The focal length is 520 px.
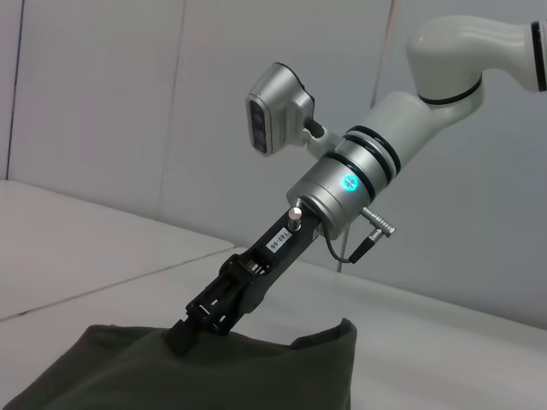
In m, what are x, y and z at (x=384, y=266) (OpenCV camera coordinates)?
(0.192, 0.097, 0.859)

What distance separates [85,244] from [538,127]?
2.233ft

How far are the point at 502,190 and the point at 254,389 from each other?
0.543 meters

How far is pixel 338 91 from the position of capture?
856 mm

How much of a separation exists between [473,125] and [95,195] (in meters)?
0.719

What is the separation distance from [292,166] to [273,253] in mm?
471

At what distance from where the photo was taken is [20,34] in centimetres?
107.2

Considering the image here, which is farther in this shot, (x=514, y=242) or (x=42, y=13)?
(x=42, y=13)

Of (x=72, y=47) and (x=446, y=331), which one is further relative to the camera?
(x=72, y=47)

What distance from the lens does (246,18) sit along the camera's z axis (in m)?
0.897

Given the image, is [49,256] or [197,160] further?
[197,160]

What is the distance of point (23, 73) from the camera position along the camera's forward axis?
3.556 ft

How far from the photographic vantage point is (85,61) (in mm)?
1027

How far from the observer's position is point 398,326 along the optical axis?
0.668 metres

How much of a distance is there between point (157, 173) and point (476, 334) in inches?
24.53

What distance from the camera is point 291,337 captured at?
571 mm

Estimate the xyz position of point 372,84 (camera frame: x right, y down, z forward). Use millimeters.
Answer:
(167, -199, 835)

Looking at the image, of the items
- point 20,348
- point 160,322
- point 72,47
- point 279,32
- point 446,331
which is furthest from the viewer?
point 72,47

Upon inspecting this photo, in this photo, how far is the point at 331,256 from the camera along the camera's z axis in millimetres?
894

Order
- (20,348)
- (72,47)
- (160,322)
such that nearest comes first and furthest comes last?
(20,348) < (160,322) < (72,47)

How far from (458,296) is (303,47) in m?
0.473

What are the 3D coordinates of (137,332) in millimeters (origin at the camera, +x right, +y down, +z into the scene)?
(-115, 110, 461)

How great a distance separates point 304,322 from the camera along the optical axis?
2.056ft
